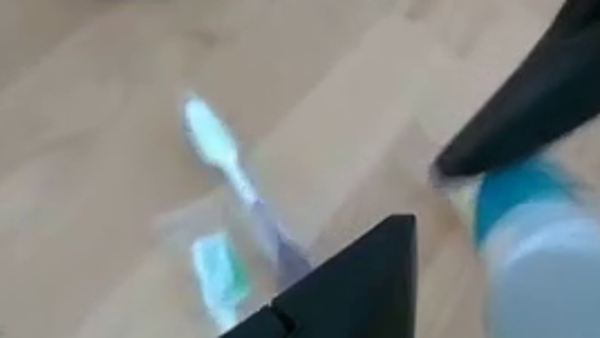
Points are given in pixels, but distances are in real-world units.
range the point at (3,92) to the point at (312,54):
13 cm
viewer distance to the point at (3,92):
33 cm
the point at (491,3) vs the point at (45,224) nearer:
the point at (45,224)
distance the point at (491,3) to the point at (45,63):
22 cm
